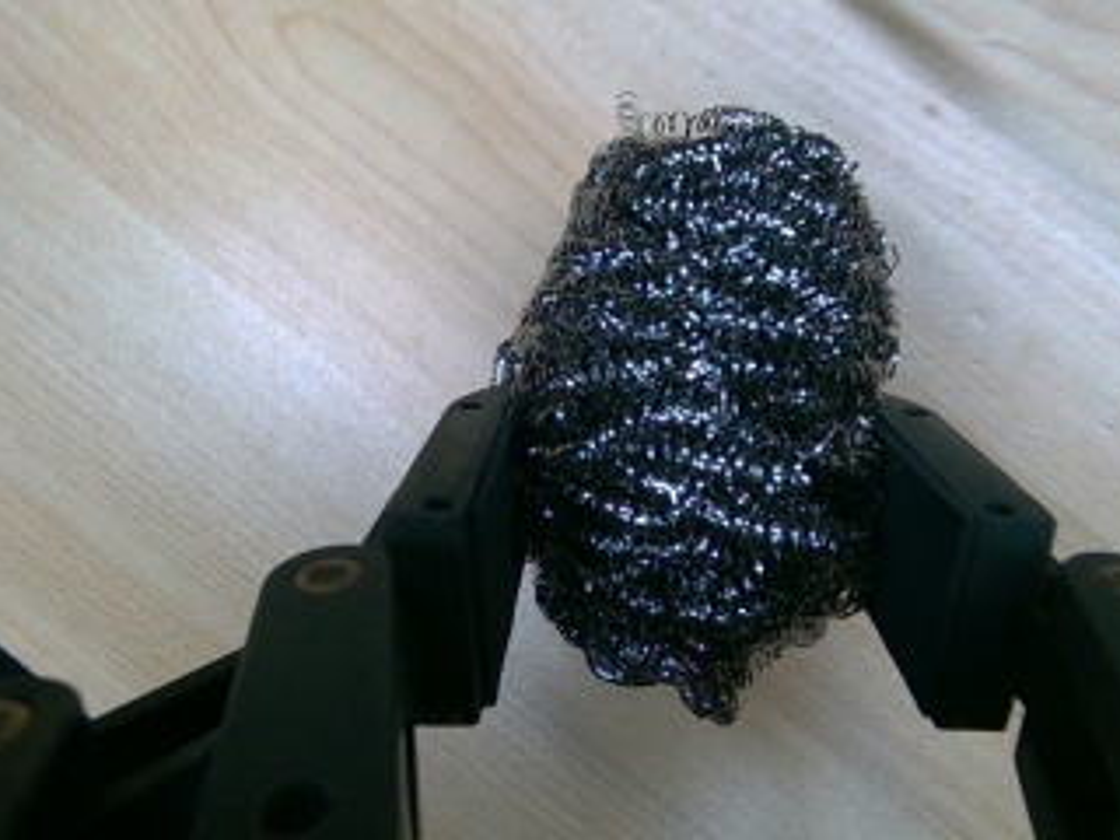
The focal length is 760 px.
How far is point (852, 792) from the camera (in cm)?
14.6
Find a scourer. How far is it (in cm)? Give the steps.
Location: (698, 358)
Endpoints: (661, 680), (723, 110)
Size in the image = sqrt((723 - 661)^2 + (680 - 110)^2) = 573 px
Real size ≈ 5.9 cm
Depth = focal length * real size / size in the image = 760 * 5.9 / 573 = 7.8 cm
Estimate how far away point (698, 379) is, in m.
0.071
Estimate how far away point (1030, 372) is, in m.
0.138
